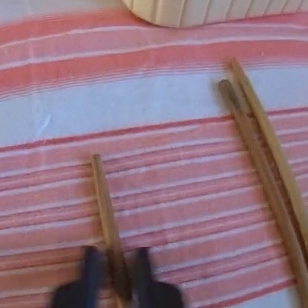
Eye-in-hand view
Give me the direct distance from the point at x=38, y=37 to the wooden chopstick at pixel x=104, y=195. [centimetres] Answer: Approximately 9.1cm.
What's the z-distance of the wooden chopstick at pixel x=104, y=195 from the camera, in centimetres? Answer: Approximately 12.9cm.
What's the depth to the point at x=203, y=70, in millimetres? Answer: Approximately 161mm.
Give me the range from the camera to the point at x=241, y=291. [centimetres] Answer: Approximately 12.1cm.
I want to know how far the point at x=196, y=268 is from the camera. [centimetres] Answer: Approximately 12.3cm.
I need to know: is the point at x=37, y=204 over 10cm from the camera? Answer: Yes.
